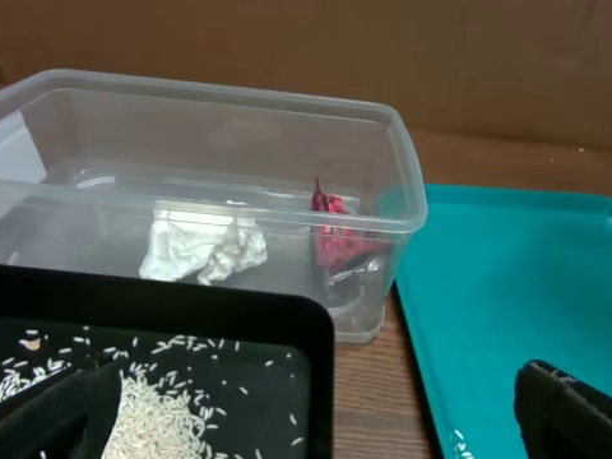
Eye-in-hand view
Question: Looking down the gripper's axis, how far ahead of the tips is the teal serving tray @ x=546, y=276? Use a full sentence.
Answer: Along the tool axis, the teal serving tray @ x=546, y=276 sits beyond the tool tip by 24.4cm.

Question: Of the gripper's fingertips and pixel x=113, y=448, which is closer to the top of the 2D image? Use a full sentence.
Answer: The gripper's fingertips are closer to the top edge than pixel x=113, y=448.

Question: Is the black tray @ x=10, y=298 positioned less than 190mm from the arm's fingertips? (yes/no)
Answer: No

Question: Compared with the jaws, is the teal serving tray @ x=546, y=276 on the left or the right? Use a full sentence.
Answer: Relative to the gripper, the teal serving tray @ x=546, y=276 is on the right.

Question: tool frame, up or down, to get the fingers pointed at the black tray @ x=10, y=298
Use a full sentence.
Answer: To aim directly at the black tray @ x=10, y=298, the end effector must shift, in its own frame, down.

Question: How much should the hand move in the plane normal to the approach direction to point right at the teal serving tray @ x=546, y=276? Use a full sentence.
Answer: The in-plane displacement from the gripper axis to the teal serving tray @ x=546, y=276 amounts to 20.3cm right and 12.7cm down.

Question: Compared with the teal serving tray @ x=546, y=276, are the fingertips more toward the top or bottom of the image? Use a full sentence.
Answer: The fingertips are closer to the bottom edge than the teal serving tray @ x=546, y=276.

